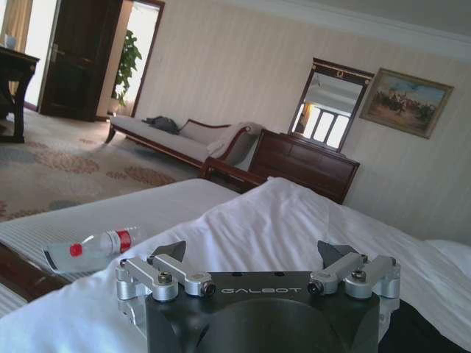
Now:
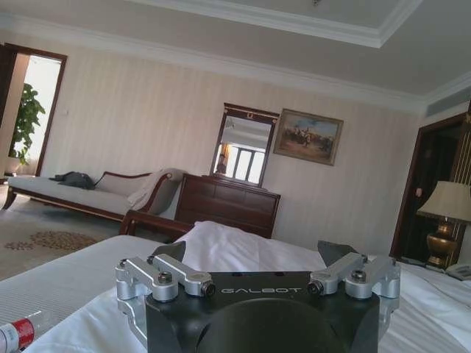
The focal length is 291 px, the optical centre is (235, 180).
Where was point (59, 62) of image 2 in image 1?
[157, 8]
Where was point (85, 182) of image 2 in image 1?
[171, 126]
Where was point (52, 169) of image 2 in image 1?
[145, 112]
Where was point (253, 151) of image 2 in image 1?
[336, 114]
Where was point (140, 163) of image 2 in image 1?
[222, 114]
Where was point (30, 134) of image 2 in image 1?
[128, 78]
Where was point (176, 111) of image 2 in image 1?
[262, 64]
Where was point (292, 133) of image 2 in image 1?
[386, 97]
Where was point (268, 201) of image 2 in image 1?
[345, 167]
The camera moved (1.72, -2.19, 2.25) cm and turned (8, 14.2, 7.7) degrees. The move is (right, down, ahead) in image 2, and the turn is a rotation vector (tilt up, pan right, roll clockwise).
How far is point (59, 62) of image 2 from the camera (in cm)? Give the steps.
Same point in image 1: (157, 8)
Lens distortion: small
Without the rotation = (157, 8) rotated by (-8, -14.2, -7.7) degrees = (60, 61)
Disparity in x = 60 - 59 = 1 px, too small to triangulate
Estimated depth ≈ 395.6 cm
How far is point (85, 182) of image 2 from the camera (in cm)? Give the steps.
Same point in image 1: (171, 126)
Lens distortion: small
Without the rotation = (171, 126) rotated by (-8, -14.2, -7.7) degrees = (86, 179)
Disparity in y = 179 - 182 = -3 px, too small to triangulate
Estimated depth ≈ 357.0 cm
